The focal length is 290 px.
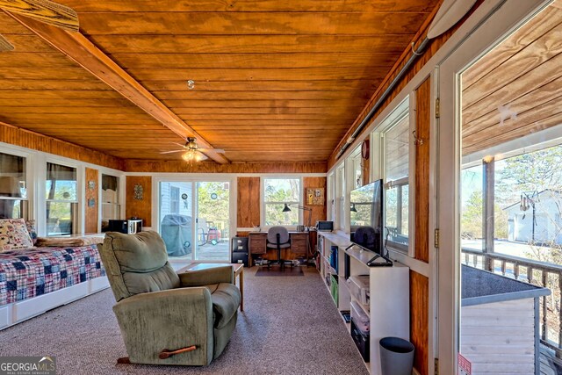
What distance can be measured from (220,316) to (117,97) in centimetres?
229

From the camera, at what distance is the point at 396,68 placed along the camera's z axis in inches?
86.0

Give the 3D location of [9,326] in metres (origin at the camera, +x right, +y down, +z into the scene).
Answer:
(-2.73, 1.39, 2.91)

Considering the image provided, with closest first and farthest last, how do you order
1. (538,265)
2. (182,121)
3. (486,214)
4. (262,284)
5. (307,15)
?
(538,265)
(486,214)
(307,15)
(182,121)
(262,284)

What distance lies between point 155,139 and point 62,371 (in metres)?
3.22

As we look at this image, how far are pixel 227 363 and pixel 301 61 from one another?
2.37 metres

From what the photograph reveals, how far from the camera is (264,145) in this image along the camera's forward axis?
4.87 m

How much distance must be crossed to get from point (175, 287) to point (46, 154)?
3465 millimetres

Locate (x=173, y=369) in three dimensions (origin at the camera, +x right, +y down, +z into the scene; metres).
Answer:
(-0.82, 1.38, 2.20)

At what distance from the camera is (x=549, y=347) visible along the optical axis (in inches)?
41.4

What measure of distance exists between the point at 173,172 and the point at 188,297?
193 inches

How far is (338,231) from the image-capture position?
4953 mm

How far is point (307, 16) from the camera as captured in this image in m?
1.63

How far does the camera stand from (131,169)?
6.53 metres

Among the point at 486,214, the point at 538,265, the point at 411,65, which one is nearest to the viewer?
the point at 538,265

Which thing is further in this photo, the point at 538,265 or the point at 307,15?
the point at 307,15

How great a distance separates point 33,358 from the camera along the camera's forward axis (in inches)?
92.4

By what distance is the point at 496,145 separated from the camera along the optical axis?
4.17ft

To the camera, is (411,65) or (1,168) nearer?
(411,65)

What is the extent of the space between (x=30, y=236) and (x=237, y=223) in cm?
354

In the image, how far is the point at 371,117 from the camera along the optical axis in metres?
2.84

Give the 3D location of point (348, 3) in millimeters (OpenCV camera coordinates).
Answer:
(352, -968, 1521)

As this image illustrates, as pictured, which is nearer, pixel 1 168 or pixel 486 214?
pixel 486 214
